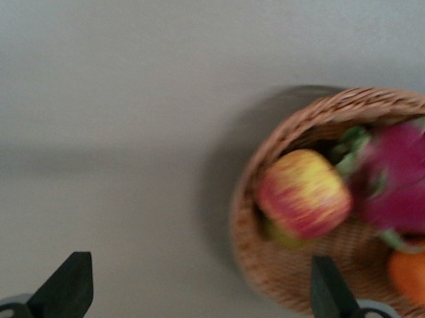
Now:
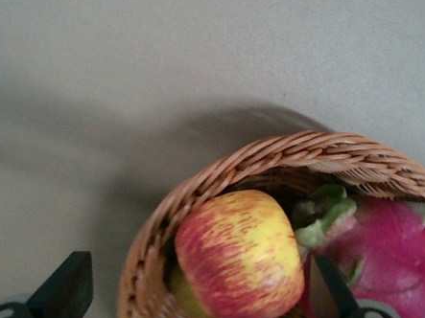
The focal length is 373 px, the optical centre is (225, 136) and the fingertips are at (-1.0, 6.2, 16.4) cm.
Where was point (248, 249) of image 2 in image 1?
[304, 186]
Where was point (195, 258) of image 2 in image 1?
[272, 204]
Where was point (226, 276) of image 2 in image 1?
[296, 206]
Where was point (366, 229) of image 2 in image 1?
[382, 149]
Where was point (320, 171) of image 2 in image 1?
[342, 121]
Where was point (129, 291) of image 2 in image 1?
[238, 243]
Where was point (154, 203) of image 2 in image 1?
[233, 183]
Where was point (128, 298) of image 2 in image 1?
[238, 248]
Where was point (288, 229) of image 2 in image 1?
[327, 165]
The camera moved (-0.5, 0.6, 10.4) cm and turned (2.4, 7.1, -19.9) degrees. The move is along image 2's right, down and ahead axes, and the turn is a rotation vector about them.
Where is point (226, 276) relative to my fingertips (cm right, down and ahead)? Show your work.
Same point in image 1: (296, 206)
Lens distortion: small
With the camera's turn undone = (296, 206) rotated by (-2.4, -7.1, 19.9) degrees = (220, 233)
Parallax in y = 233 - 276 = -43 px
Pixels from centre = 233 - 136 = 97 px
Depth = (focal length * move down - pixels from centre * move ahead) / parallax = (373 * 0.6 - 97 * 10.4) / (-43) = (223.8 - 1008.8) / (-43) = -785 / (-43) = 18.3 cm
Right of the camera = (x - centre x) * depth / focal length = (226 - 225) * 18.3 / 373 = 0.0 cm
Down from the camera = (y - centre y) * depth / focal length = (276 - 136) * 18.3 / 373 = 6.9 cm
From the fingertips = (right, down, depth) - fingertips = (0.0, 6.9, 18.3) - (-1.0, 6.2, 16.4) = (1.0, 0.7, 1.9) cm
Would closing now pinch that exact spot? no
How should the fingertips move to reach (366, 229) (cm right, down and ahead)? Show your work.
Same point in image 1: (382, 149)
Lens distortion: small
With the camera's turn undone = (382, 149) rotated by (-2.4, -7.1, 19.9) degrees = (316, 207)
Parallax in x = 316 - 366 = -50 px
Pixels from centre = 316 - 225 = 91 px
Depth = (focal length * move right - pixels from centre * move ahead) / parallax = (373 * (-0.5) - 91 * 10.4) / (-50) = (-186.5 - 946.4) / (-50) = -1132.9 / (-50) = 22.7 cm
Right of the camera = (x - centre x) * depth / focal length = (366 - 225) * 22.7 / 373 = 8.6 cm
Down from the camera = (y - centre y) * depth / focal length = (229 - 136) * 22.7 / 373 = 5.7 cm
From the fingertips = (right, down, depth) - fingertips = (8.6, 5.7, 22.7) - (-1.0, 6.2, 16.4) = (9.6, -0.5, 6.3) cm
Would closing now pinch that exact spot? no
